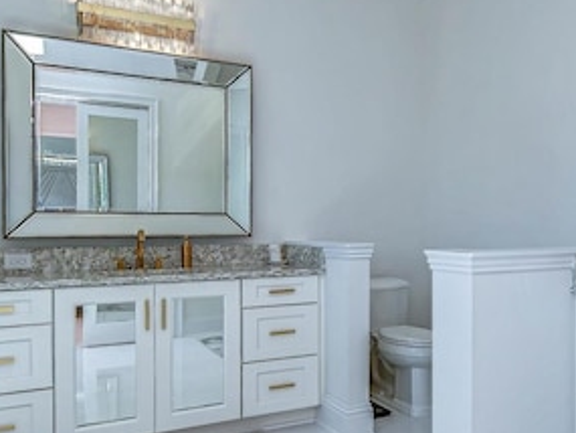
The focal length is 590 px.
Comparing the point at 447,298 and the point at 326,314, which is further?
the point at 326,314

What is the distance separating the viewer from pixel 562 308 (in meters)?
2.35

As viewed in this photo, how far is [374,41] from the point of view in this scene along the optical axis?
13.3ft

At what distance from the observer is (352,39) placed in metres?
3.98

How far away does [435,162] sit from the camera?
410cm

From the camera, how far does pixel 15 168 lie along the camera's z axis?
3.09 m

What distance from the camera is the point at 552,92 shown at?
310 cm

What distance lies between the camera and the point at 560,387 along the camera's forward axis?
2.36m

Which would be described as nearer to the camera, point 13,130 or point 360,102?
point 13,130

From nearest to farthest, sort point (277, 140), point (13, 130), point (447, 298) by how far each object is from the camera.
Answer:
1. point (447, 298)
2. point (13, 130)
3. point (277, 140)

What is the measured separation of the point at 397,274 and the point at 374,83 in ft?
4.42

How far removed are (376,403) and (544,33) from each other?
7.82 feet

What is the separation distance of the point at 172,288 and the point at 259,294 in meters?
0.45

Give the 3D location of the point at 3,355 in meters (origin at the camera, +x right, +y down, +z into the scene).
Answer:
(-1.17, 0.57, 2.68)

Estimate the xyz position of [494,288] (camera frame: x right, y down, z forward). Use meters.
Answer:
(0.79, 0.27, 2.21)

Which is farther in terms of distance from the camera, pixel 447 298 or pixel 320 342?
pixel 320 342

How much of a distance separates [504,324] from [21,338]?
6.58 ft

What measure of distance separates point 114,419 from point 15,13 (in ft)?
6.80

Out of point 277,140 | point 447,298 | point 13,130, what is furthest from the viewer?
point 277,140

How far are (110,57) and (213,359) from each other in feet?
5.48

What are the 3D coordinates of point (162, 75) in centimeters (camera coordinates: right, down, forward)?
(-68, -79, 337)

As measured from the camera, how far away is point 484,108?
11.9ft

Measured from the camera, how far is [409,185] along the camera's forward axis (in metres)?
4.20
